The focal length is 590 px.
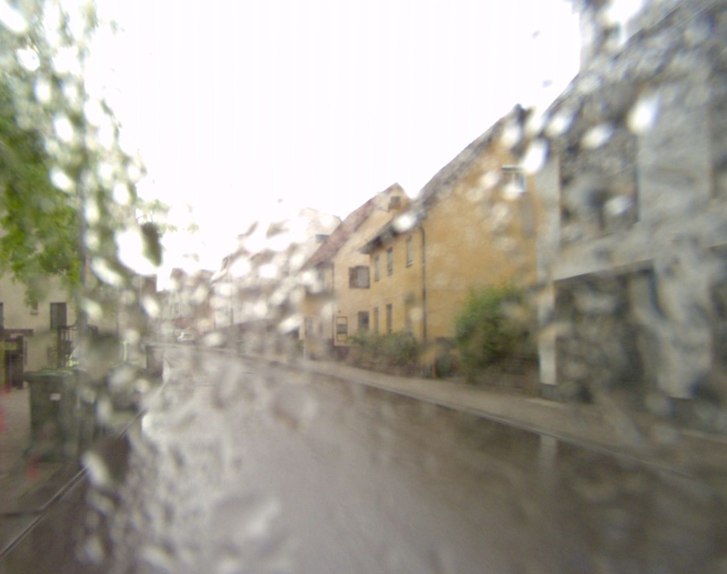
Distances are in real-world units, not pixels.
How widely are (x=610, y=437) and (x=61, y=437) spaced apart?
809 centimetres

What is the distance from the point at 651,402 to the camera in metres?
11.4

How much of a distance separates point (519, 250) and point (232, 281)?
4316 centimetres

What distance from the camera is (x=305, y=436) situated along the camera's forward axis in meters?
9.37

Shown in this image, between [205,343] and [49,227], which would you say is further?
[205,343]

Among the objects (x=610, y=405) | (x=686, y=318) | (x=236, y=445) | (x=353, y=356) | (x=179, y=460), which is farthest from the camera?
(x=353, y=356)

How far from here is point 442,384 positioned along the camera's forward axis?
19.0 metres

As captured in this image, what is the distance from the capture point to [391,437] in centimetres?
946

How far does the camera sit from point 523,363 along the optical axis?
15183mm

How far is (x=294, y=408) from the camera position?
512 inches

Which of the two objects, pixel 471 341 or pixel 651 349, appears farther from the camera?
pixel 471 341

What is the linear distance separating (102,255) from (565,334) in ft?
31.3

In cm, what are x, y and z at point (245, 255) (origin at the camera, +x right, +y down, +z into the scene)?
(-1187, -309, 5687)

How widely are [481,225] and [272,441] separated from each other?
16.0 metres

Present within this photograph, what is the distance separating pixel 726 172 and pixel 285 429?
7439 mm

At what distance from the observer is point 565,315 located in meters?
13.4

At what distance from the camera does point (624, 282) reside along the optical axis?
458 inches

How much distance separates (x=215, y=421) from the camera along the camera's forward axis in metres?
10.8

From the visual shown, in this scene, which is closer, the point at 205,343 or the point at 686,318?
the point at 686,318

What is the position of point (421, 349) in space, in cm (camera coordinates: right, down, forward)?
(190, 231, 2218)

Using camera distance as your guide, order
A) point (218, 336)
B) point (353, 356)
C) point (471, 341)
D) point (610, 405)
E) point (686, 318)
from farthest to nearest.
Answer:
point (218, 336)
point (353, 356)
point (471, 341)
point (610, 405)
point (686, 318)

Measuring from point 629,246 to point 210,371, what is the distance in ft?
60.4

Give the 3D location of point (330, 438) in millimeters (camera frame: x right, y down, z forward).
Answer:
(-570, 2417, 9252)
